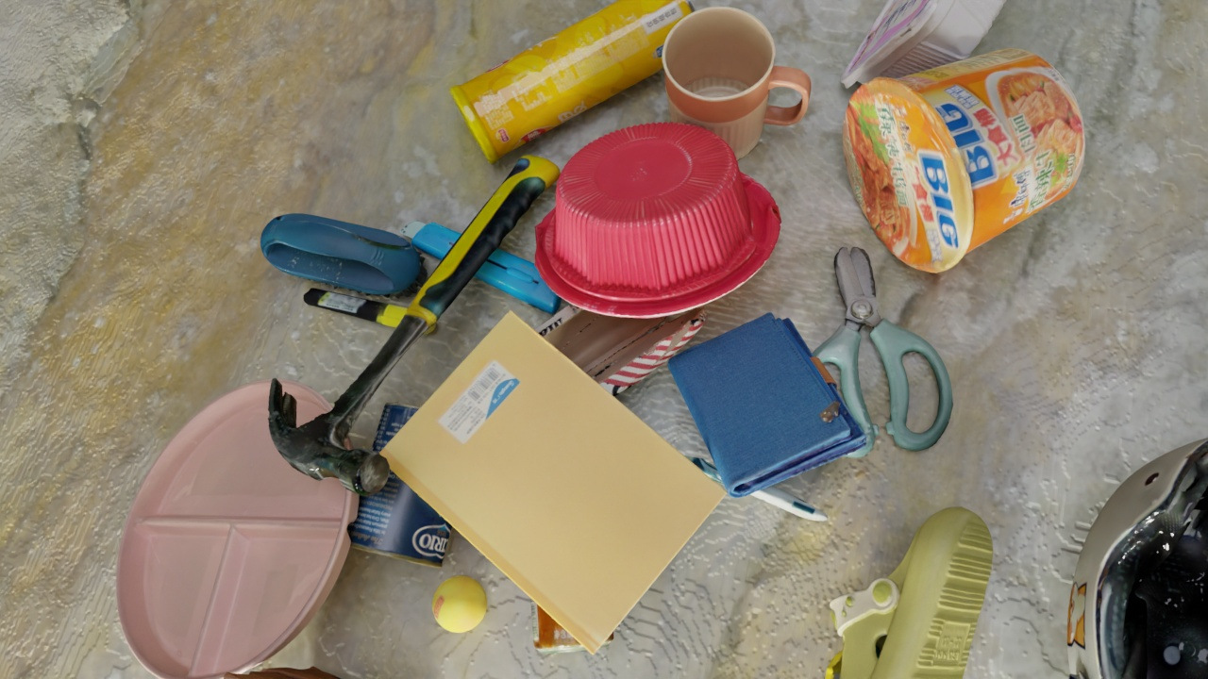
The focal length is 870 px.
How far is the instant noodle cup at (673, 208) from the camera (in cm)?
65.6
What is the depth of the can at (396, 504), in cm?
65.3
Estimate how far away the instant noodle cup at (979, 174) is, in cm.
64.2
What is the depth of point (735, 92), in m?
0.654
